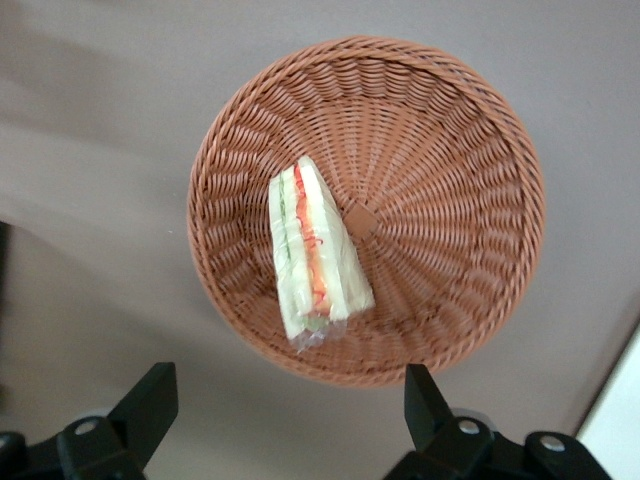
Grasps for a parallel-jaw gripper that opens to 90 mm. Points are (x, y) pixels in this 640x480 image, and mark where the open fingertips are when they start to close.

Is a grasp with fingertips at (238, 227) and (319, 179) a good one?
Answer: No

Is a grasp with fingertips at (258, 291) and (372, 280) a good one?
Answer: Yes

